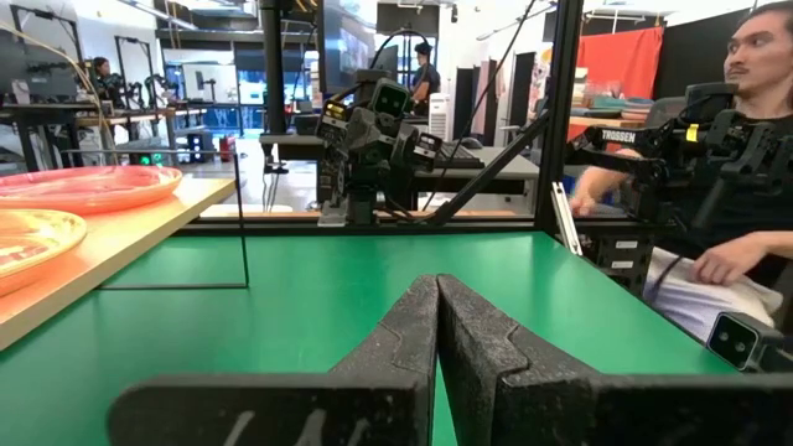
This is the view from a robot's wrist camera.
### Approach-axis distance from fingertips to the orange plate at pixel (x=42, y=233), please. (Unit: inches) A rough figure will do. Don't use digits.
five inches

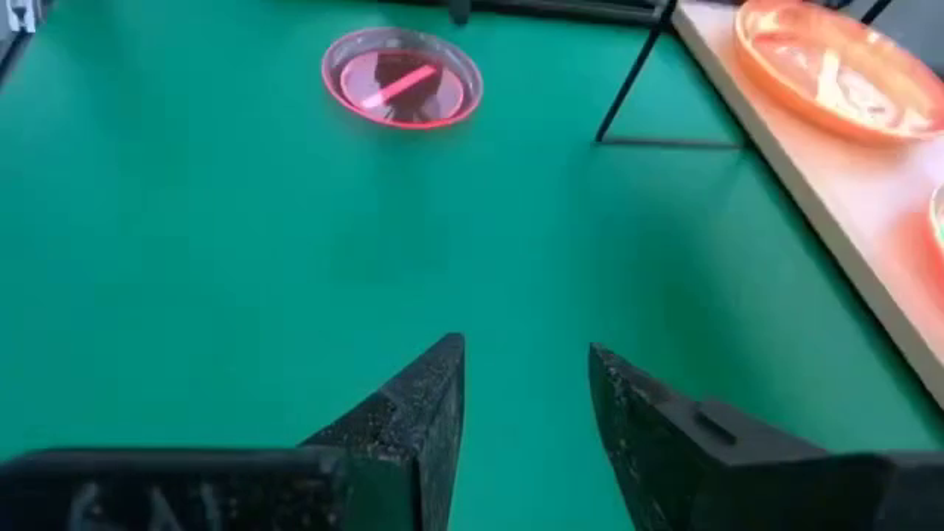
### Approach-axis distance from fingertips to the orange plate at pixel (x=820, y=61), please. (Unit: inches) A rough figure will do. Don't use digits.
ten inches

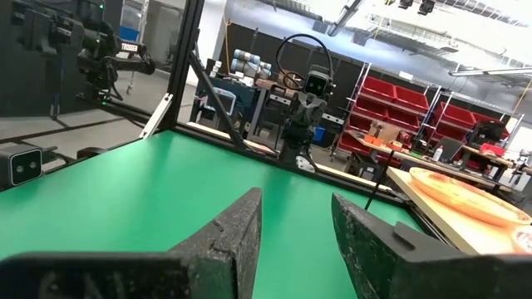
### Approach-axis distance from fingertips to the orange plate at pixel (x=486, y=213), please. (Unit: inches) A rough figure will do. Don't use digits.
seven inches

